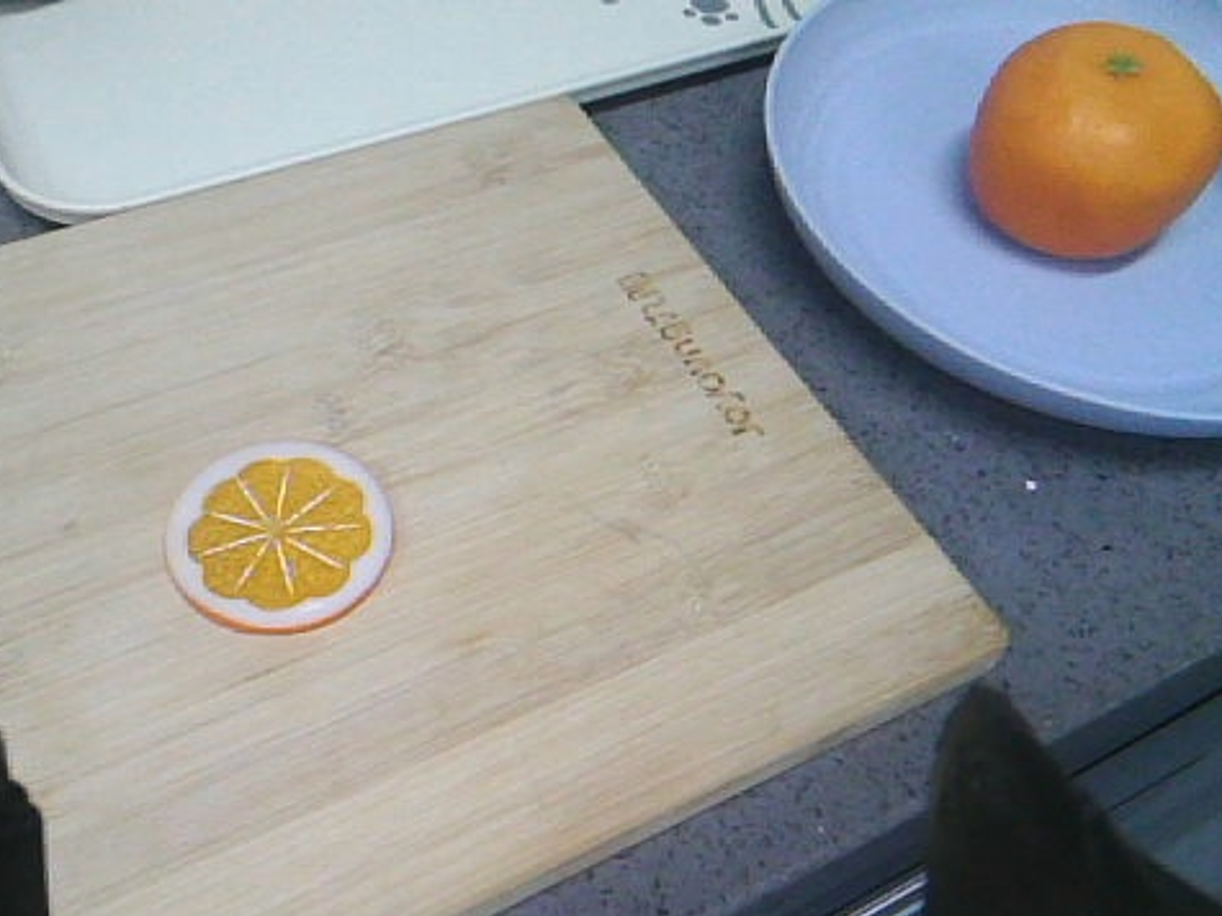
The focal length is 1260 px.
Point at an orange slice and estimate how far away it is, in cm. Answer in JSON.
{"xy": [279, 528], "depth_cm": 32.2}
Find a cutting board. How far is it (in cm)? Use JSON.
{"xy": [657, 585], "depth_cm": 32.5}
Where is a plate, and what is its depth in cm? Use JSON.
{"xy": [1200, 335], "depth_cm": 40.3}
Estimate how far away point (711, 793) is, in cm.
29.7
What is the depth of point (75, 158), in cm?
41.8
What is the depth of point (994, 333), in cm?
39.9
